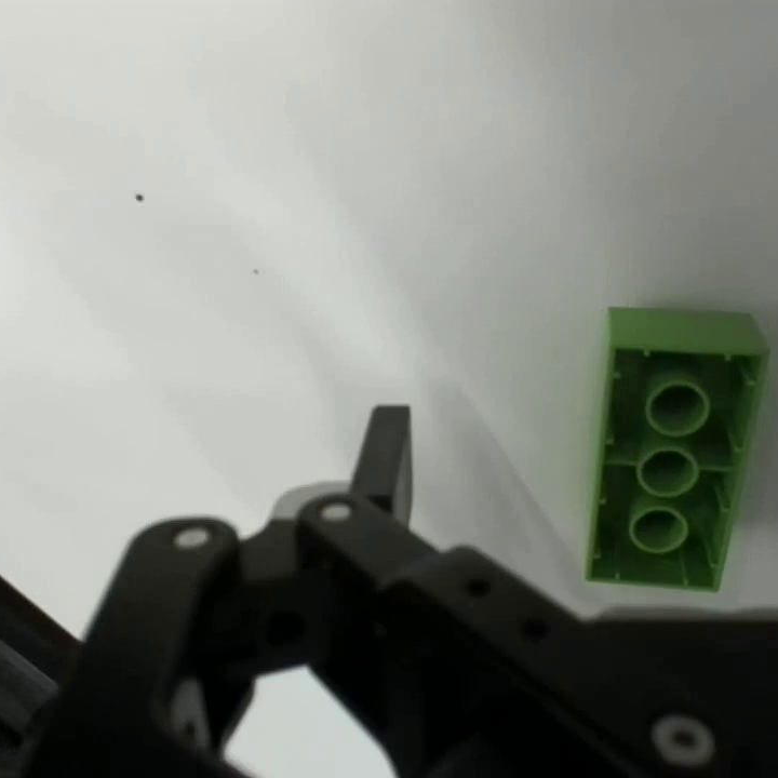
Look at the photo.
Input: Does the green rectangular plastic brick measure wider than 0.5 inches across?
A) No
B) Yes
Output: B)
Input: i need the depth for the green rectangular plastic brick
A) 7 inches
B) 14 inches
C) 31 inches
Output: A)
